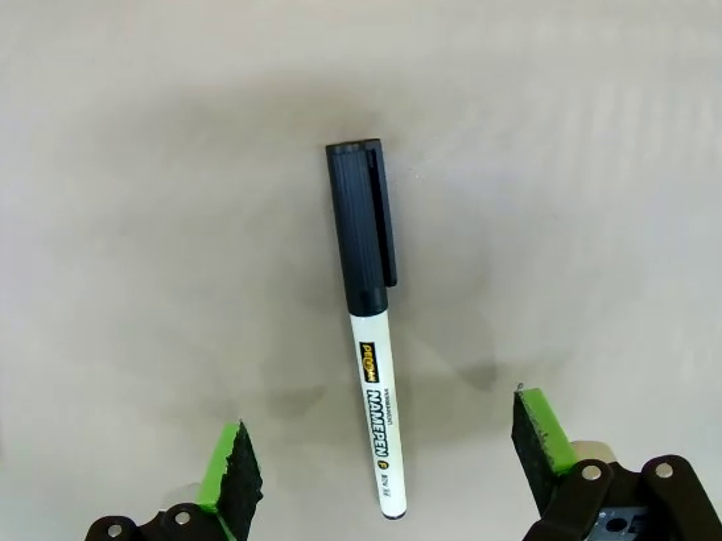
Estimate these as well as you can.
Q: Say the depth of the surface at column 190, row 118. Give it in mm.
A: 132 mm.
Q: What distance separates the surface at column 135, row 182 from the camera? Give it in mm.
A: 137 mm.
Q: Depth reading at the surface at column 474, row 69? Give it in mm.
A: 130 mm.
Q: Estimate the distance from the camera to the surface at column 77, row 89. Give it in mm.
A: 127 mm.
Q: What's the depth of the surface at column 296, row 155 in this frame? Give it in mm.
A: 136 mm.
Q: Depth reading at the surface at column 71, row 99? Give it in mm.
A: 128 mm.
